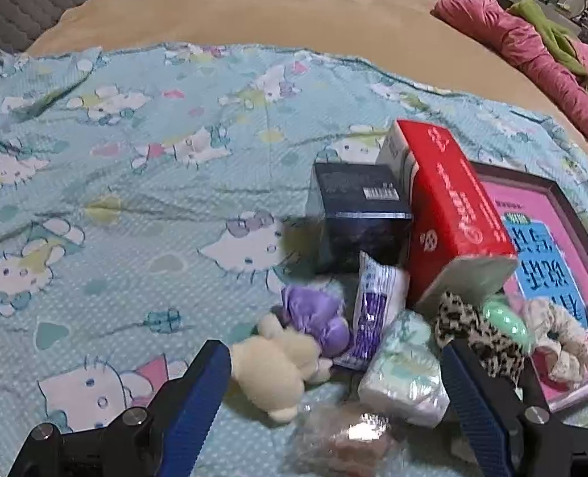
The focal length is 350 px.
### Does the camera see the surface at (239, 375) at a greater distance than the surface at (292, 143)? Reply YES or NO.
NO

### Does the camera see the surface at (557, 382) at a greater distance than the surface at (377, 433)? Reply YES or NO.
YES

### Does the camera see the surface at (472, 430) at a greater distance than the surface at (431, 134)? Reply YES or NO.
NO

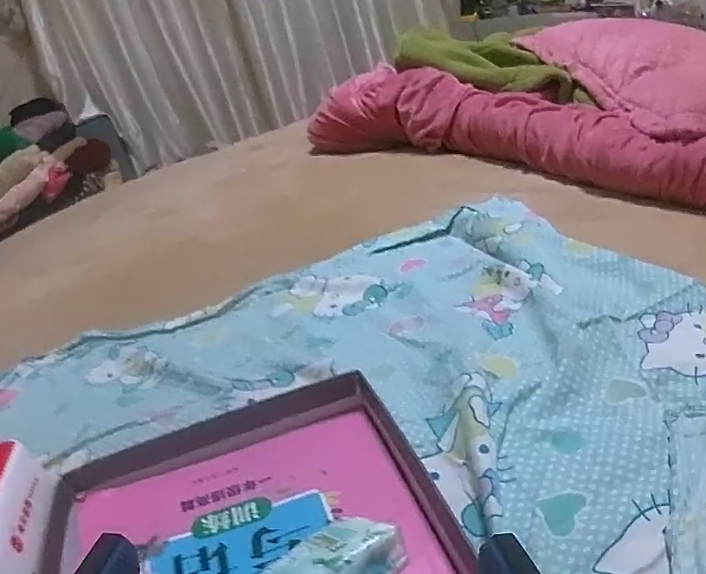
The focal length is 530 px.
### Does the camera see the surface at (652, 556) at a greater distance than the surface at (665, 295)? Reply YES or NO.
NO

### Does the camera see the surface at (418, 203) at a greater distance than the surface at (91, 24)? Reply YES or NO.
NO

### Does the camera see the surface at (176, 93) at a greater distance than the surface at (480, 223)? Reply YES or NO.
YES

